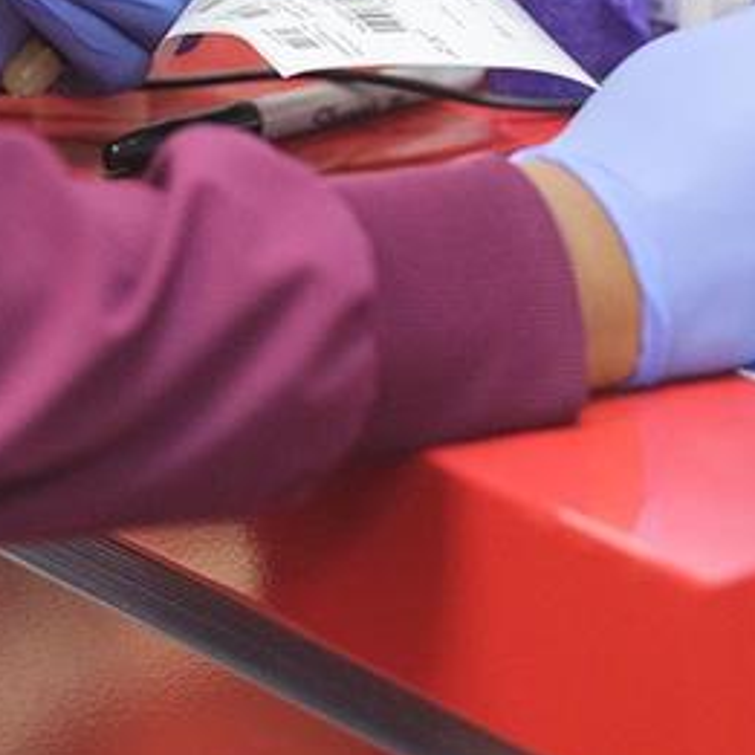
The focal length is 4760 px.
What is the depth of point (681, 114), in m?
1.259
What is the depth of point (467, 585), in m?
1.197
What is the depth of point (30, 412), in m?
1.153
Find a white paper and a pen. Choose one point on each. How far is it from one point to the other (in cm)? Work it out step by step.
White paper: at (380, 10), depth ≈ 137.2 cm
Pen: at (261, 120), depth ≈ 140.5 cm
Offset in the image plane ≈ 4.6 cm
Depth offset = 140.5 - 137.2 = 3.3 cm
Total distance = sqrt(offset in the image plane^2 + depth offset^2) = sqrt(4.6^2 + 3.3^2) = 5.7 cm
